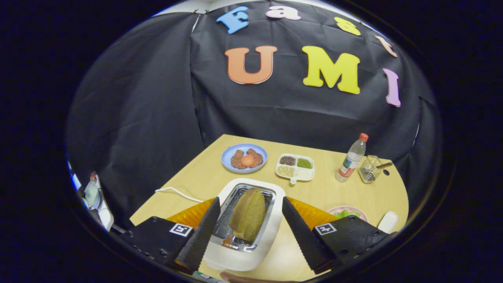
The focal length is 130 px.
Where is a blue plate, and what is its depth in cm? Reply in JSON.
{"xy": [243, 146], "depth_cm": 62.2}
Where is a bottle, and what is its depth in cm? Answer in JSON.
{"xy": [357, 150], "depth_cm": 33.1}
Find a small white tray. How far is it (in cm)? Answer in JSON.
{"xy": [303, 173], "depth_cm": 45.4}
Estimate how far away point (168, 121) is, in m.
0.614
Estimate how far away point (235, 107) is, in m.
0.742
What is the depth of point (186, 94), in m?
0.662
